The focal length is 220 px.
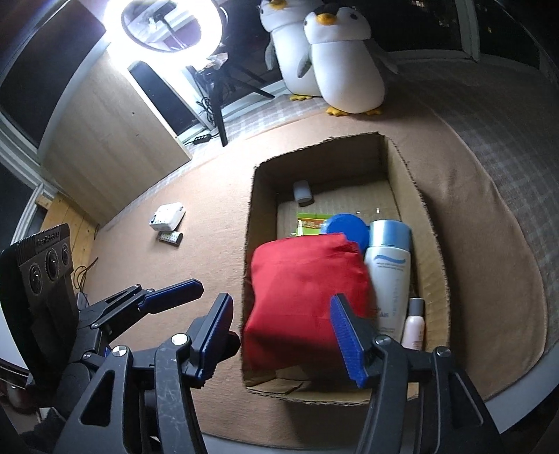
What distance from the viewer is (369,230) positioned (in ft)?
0.67

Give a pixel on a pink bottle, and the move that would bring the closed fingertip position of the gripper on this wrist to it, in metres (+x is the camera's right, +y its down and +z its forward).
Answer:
(413, 324), offset (0.114, 0.034, 0.022)

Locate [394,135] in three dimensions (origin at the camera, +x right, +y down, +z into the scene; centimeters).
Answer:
(17.3, -16.4, 26.7)

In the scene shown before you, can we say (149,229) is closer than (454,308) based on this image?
No

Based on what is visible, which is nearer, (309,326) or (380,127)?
(309,326)

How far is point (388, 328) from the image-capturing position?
0.514ft

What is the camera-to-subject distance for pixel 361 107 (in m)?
0.29

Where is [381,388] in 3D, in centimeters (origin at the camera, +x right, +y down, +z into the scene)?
(3.1, 4.5, 5.1)

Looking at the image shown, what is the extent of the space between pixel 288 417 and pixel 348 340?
0.579ft

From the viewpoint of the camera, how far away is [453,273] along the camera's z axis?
6.68 inches

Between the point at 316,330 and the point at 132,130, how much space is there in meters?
0.58

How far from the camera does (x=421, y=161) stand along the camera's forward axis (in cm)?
23.2

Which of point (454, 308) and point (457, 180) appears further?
point (457, 180)

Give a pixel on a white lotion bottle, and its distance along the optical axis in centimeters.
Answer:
(387,275), 16.8 centimeters

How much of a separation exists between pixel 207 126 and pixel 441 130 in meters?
0.55

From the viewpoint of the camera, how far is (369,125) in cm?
29.4

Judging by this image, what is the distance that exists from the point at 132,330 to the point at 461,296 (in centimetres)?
52.0

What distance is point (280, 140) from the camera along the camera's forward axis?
36.5 centimetres

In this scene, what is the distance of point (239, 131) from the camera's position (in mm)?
446
